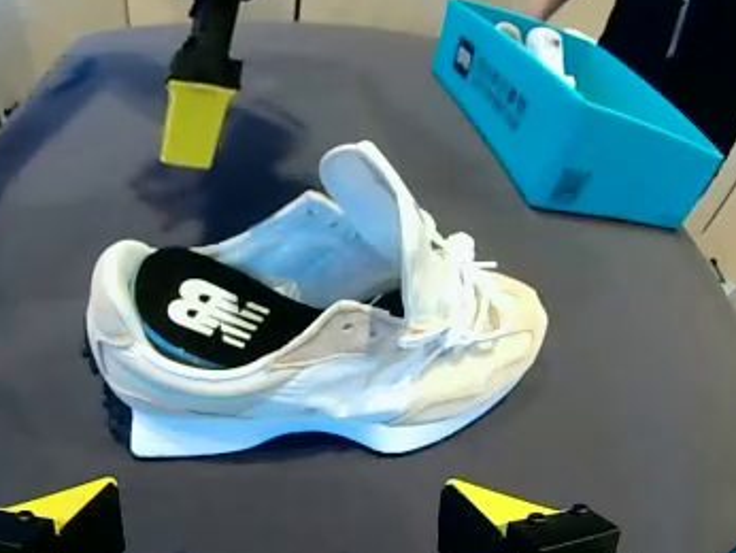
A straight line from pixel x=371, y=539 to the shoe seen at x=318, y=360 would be 11.8cm long.
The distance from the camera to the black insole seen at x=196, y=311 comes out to 19.5cm.
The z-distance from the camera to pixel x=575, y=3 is 151.9cm.
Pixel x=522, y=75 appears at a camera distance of 46.7cm.
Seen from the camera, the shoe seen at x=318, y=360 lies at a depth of 19.3cm.
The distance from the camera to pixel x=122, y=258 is 17.8cm.
